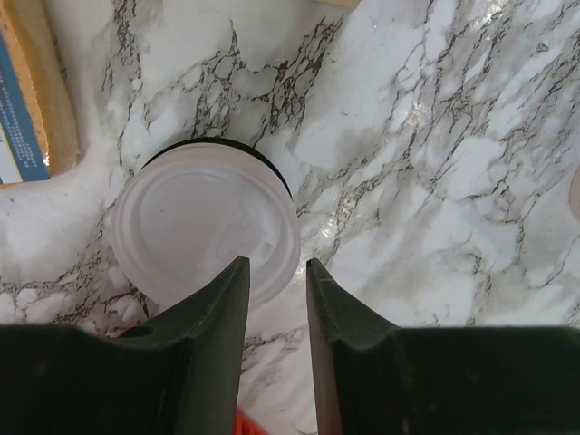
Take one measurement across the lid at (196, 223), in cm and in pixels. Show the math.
Actual size ≈ 9.0 cm
Edge pixels: (111, 223), (297, 223)
Apparent size = 297 - 111 = 186 px
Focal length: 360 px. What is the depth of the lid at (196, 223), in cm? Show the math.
Distance from the camera = focal length · actual size / apparent size = 360 · 9.0 / 186 = 17.4 cm
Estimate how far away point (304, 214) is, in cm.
22.4
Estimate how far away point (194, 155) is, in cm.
16.1
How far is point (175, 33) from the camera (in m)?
0.18
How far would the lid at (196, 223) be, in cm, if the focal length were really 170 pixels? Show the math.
Distance from the camera = focal length · actual size / apparent size = 170 · 9.0 / 186 = 8.2 cm
